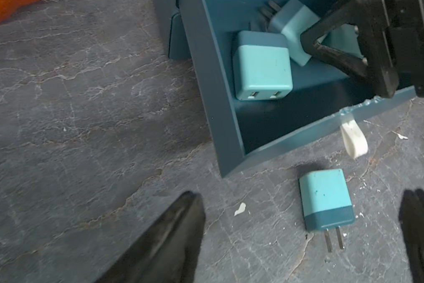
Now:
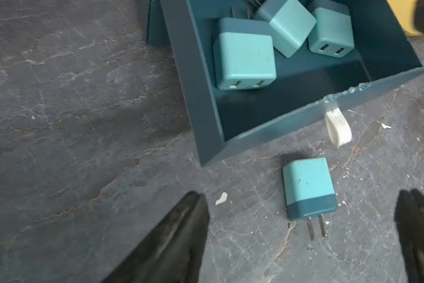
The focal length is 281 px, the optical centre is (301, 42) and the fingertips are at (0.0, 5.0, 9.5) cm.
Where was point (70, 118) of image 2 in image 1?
[98, 130]
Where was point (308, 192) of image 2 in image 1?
[325, 204]
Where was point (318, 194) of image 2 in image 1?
[334, 205]
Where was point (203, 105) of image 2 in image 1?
[223, 116]
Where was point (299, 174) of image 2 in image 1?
[316, 185]
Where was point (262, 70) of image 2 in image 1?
[278, 81]
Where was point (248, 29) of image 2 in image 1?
[266, 42]
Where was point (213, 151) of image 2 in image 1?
[233, 162]
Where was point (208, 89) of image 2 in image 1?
[228, 100]
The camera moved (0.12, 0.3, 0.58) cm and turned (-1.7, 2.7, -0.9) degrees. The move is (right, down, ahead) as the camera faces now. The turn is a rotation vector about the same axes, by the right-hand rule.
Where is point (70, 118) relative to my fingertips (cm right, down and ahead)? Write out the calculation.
In image 1: (98, 130)
Lens distortion: small
Without the rotation = (98, 130) rotated by (1.7, -2.7, 0.9) degrees = (78, 121)
Disparity in x = 78 - 70 = 8 px, too small to triangulate
Depth ≈ 21.9 cm
Right of the camera ≈ -18.0 cm
Down from the camera ≈ 5.5 cm
From the fingertips = (right, down, depth) - fingertips = (-18.0, 5.5, 21.9) - (0.0, 5.0, 9.5) = (-18.0, 0.5, 12.4) cm
Would the fingertips close on that exact spot? no
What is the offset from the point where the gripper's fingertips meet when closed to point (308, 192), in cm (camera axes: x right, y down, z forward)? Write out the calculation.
In image 1: (325, 204)
Lens distortion: small
Without the rotation = (325, 204) rotated by (1.7, -2.7, 0.9) degrees = (309, 193)
Disparity in x = 309 - 308 = 1 px, too small to triangulate
Depth ≈ 24.8 cm
Right of the camera ≈ 0.7 cm
Down from the camera ≈ 12.4 cm
From the fingertips = (right, down, depth) - fingertips = (0.7, 12.4, 24.8) - (0.0, 5.0, 9.5) = (0.7, 7.4, 15.3) cm
Would the fingertips close on that exact spot? no
